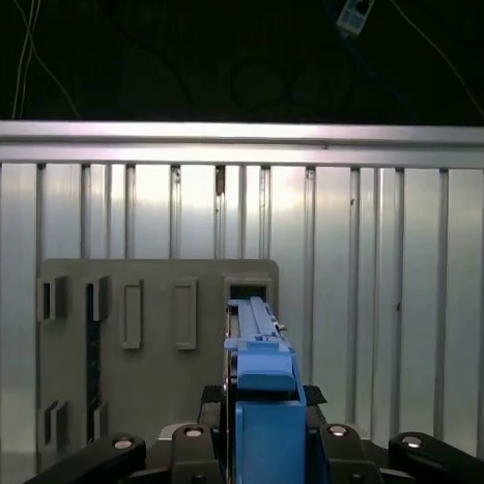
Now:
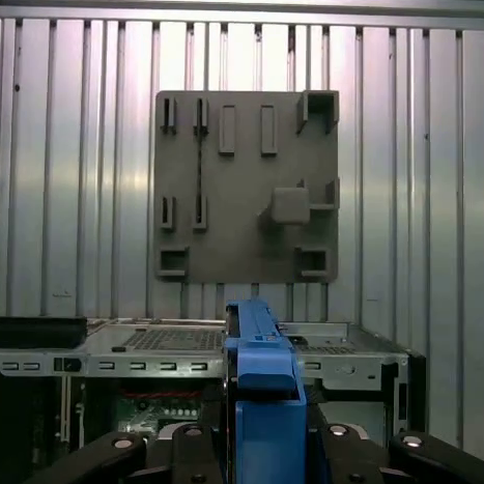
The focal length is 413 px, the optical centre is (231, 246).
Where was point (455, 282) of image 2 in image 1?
out of view
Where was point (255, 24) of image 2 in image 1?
[171, 164]
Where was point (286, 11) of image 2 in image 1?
[213, 146]
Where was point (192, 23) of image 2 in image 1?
[88, 164]
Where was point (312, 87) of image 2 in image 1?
[247, 248]
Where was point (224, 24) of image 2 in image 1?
[130, 165]
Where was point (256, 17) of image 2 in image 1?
[173, 155]
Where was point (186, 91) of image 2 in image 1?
[80, 260]
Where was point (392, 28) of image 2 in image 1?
[354, 167]
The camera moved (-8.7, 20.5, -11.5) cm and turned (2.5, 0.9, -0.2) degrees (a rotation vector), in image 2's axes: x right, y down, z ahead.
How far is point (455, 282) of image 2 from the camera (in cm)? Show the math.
Match in image 1: out of view, so can't triangulate
Estimated depth ≈ 47.7 cm
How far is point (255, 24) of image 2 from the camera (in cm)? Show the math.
Match in image 1: (171, 164)
Lens distortion: small
Without the rotation = (171, 164) rotated by (-2.5, -0.9, 0.2) degrees = (165, 182)
Disparity in y = 182 − 24 = 158 px
Pixels from centre = 182 − 246 = -64 px
Depth = (focal length × move down − pixels from centre × move ahead) / disparity = (413 × 20.5 − (-64) × (-11.5)) / 158 = (8466.5 − 736) / 158 = 7730.5 / 158 = 48.9 cm
